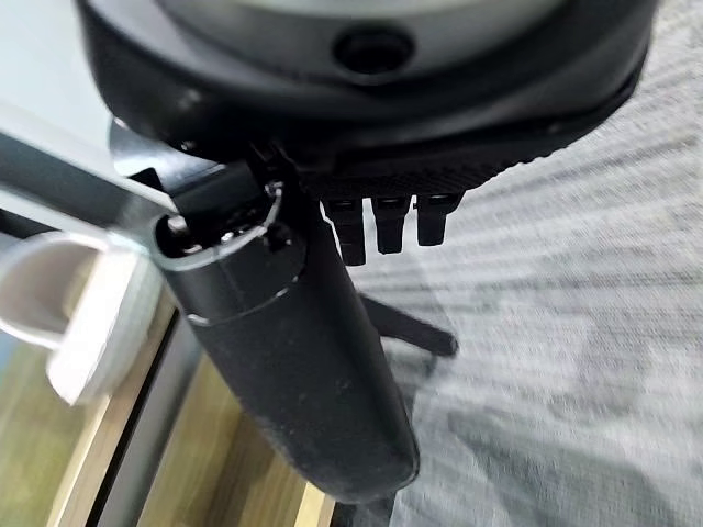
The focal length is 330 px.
1. Work out how far the spot at (230, 216) is from the camera's viewpoint.
A. 0.064m
B. 0.230m
C. 0.121m
D. 0.033m
A. 0.064m
2. By what amount is the spot at (76, 497) deeper than the spot at (370, 141)?
A. 0.144m
B. 0.244m
A. 0.144m
3. The spot at (222, 188) — depth?
A. 0.182m
B. 0.034m
C. 0.105m
D. 0.060m
D. 0.060m
4. between the spot at (171, 111) and the spot at (344, 464) which is further from camera
A. the spot at (344, 464)
B. the spot at (171, 111)
A. the spot at (344, 464)
5. Give me the direct distance from the spot at (370, 141) to the spot at (523, 134).
A. 0.012m
B. 0.024m
B. 0.024m
